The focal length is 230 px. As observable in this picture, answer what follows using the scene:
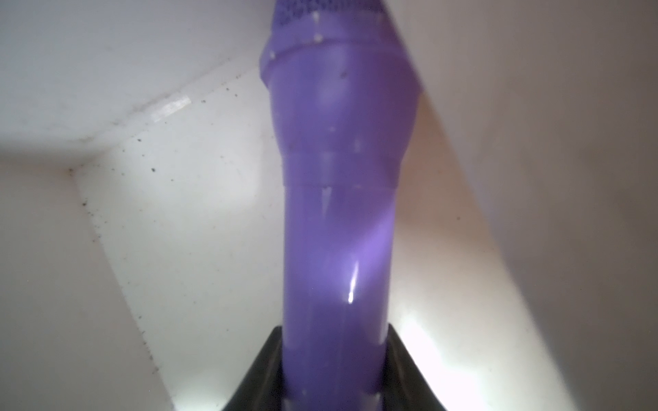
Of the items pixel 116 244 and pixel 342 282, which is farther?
pixel 116 244

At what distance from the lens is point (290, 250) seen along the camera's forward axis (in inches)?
2.61

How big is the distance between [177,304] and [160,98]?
0.078 m

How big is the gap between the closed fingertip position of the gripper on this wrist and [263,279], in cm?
3.5

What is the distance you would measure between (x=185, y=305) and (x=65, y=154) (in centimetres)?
7.2

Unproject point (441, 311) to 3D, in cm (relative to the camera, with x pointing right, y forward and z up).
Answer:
(4.9, 10.0, -4.3)

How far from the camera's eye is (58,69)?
0.203 feet

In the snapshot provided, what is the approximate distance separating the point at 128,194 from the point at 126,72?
4.9cm

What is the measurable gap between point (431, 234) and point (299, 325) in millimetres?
67

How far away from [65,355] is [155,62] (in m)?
0.094

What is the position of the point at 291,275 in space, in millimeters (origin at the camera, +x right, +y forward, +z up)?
(-11, 66, -19)

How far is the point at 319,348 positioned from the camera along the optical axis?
0.062 m

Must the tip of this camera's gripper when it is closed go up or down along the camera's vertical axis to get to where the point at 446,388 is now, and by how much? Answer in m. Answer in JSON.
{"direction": "down", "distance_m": 0.024}

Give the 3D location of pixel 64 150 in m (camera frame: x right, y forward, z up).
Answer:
(-0.101, 0.087, 0.019)

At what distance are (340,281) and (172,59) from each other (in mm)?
84

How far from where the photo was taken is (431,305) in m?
0.100

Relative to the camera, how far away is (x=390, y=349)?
2.78 inches

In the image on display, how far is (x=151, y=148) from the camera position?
0.319 feet

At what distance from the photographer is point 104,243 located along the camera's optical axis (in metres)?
0.099

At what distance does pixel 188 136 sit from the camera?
0.318 ft

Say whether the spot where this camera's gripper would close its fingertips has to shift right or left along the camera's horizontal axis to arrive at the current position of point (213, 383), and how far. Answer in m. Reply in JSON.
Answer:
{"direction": "left", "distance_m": 0.050}

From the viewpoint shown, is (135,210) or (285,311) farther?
(135,210)

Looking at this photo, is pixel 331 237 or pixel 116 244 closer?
pixel 331 237

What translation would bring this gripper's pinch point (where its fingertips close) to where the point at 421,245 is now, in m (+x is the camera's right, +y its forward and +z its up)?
(0.040, 0.005, 0.034)

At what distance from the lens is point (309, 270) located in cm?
6.2
